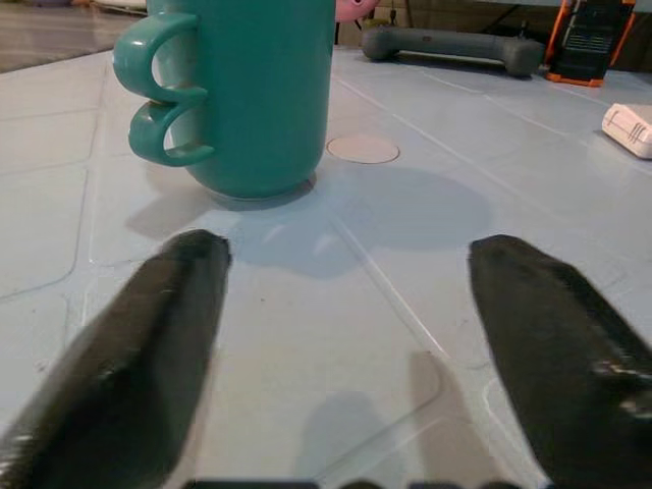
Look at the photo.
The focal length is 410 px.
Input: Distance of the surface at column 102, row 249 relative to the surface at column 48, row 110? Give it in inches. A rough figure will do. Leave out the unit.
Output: 8
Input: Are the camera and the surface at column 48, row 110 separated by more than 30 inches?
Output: Nope
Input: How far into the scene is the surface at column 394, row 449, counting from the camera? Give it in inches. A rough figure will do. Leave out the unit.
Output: 4
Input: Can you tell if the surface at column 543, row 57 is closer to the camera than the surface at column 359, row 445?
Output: Nope
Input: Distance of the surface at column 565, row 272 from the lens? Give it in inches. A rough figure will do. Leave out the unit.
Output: 3
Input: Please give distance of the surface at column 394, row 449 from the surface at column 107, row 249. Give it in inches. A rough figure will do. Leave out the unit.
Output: 5
